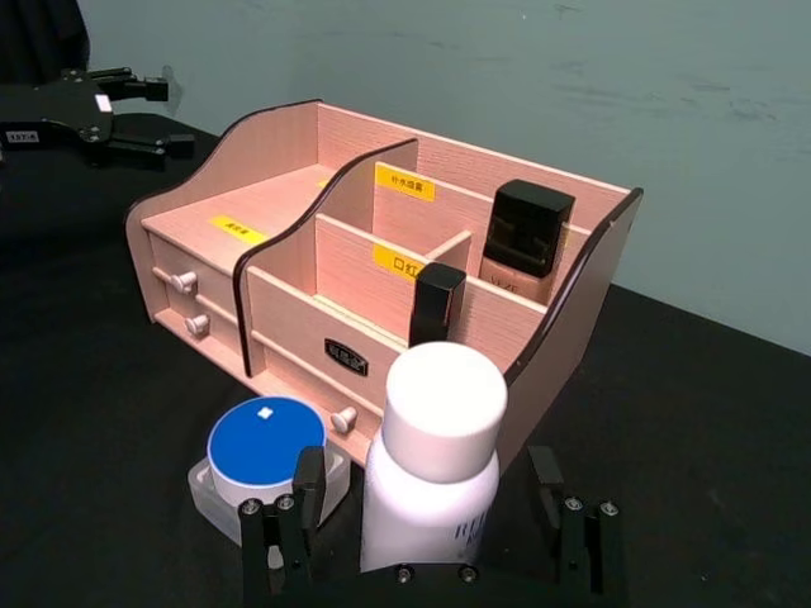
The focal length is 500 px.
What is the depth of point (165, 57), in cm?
75.8
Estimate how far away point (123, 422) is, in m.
0.298
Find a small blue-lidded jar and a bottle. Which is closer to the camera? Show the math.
Small blue-lidded jar: at (257, 440), depth: about 23.1 cm
Bottle: at (432, 461), depth: about 13.8 cm
Comparison: 13.8 < 23.1
Closer: bottle
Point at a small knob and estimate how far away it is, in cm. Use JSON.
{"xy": [184, 281], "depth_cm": 32.0}
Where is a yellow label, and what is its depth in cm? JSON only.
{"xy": [409, 184], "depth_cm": 33.6}
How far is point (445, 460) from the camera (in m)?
0.137
